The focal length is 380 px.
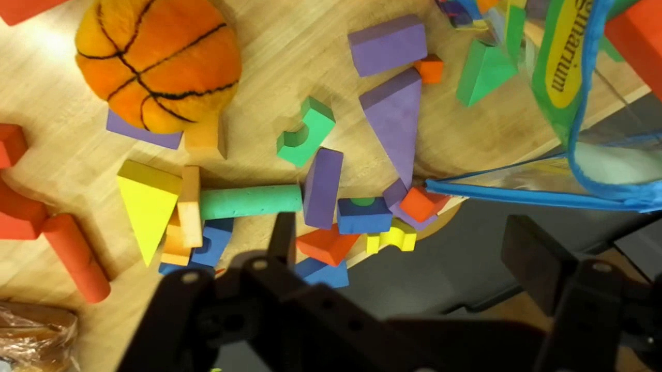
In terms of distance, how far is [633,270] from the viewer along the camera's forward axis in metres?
2.068

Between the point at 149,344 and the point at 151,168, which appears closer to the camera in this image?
the point at 149,344

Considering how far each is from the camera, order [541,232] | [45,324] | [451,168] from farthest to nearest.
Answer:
1. [45,324]
2. [451,168]
3. [541,232]

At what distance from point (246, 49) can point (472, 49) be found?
0.250 metres

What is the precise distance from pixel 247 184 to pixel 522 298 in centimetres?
234.9

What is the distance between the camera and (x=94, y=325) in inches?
26.44

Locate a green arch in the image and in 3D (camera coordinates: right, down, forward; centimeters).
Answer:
(307,132), at (-2.8, -6.4, 44.5)

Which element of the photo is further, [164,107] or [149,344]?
[164,107]

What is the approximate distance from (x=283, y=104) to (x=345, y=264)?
267 mm

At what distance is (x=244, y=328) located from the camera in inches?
4.46

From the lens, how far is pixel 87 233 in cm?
53.9

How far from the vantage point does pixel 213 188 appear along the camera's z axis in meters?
0.517

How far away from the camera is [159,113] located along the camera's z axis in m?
0.327

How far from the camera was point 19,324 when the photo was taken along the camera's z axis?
1.922ft

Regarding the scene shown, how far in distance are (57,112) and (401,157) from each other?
403mm

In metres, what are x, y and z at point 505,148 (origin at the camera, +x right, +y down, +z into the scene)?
(0.244, -0.054, 0.533)

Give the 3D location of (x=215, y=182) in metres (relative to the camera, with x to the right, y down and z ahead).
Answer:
(-0.156, -0.005, 0.512)

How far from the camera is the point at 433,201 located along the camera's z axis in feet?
1.712
